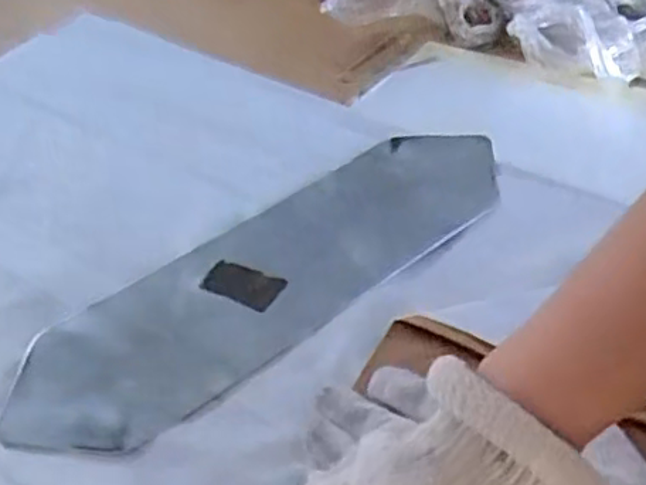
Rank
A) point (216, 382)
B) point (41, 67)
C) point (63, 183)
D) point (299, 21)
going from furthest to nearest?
1. point (299, 21)
2. point (41, 67)
3. point (63, 183)
4. point (216, 382)

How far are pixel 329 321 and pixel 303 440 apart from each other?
7.4 cm

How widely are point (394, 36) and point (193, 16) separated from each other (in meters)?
0.237

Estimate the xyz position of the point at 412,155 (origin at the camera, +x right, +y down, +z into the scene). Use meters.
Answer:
(0.058, -0.057, 0.514)

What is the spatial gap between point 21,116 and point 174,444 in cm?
30.7

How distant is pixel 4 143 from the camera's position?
55.0 centimetres

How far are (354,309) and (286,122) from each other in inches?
6.70

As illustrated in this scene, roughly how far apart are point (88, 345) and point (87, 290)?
0.128ft

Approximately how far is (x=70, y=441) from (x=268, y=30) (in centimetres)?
49.4

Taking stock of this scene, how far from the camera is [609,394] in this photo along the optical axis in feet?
0.894

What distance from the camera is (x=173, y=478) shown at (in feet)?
1.196

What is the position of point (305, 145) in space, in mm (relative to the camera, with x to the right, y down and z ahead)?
(-12, -64, 523)

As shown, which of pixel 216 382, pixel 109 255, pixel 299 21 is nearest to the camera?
pixel 216 382

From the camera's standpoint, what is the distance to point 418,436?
276 mm

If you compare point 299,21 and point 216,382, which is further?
point 299,21

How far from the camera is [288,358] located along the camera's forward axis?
407 millimetres

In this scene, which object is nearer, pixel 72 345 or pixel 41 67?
pixel 72 345

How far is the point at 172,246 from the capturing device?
473mm

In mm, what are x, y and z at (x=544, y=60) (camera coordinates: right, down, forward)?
(166, -136, 591)

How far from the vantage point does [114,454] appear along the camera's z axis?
37.5 cm

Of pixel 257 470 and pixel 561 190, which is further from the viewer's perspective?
pixel 561 190

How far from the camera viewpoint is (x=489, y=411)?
0.814ft

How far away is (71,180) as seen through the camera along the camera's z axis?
1.711 feet
